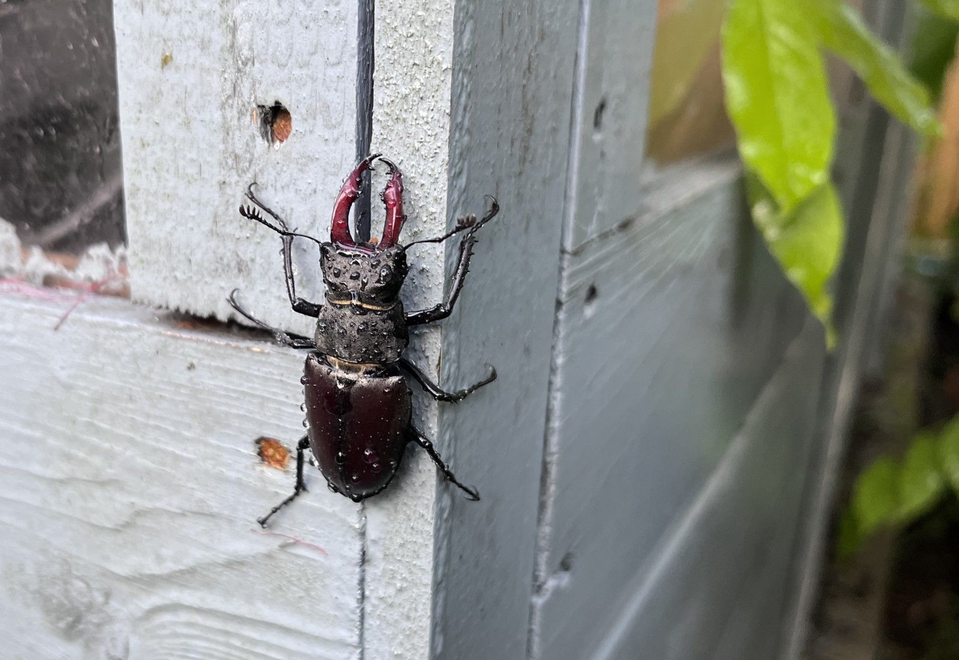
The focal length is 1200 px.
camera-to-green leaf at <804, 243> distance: 12 in
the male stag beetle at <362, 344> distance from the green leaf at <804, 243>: 6 in
